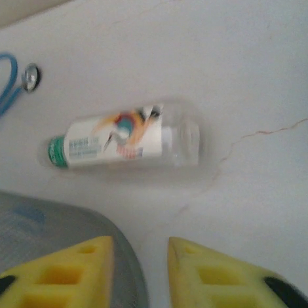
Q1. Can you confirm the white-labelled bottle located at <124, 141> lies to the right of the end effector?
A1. No

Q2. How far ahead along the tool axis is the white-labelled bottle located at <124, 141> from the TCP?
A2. Approx. 0.140 metres

